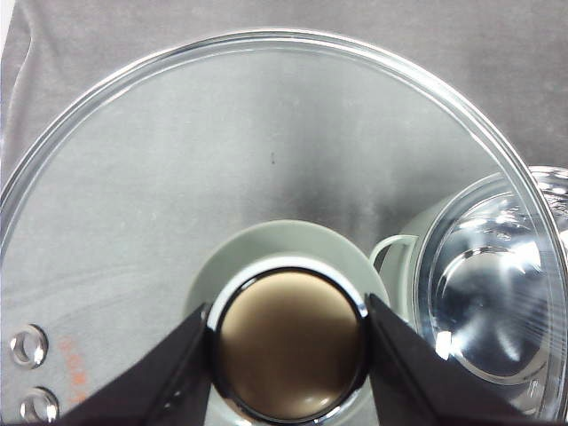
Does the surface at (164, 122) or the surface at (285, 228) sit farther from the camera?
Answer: Between the surface at (164, 122) and the surface at (285, 228), the object deeper in the scene is the surface at (164, 122).
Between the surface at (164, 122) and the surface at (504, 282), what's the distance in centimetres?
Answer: The estimated distance from the surface at (504, 282) to the surface at (164, 122) is 44.2 centimeters.
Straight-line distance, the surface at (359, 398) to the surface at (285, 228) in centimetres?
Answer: As the crow flies, the surface at (359, 398) to the surface at (285, 228) is 5.4 centimeters.
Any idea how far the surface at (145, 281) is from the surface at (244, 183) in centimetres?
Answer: The estimated distance from the surface at (244, 183) to the surface at (145, 281) is 16.0 centimeters.
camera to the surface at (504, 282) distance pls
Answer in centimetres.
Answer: Relative to the camera, the surface at (504, 282) sits at a depth of 43.4 centimeters.
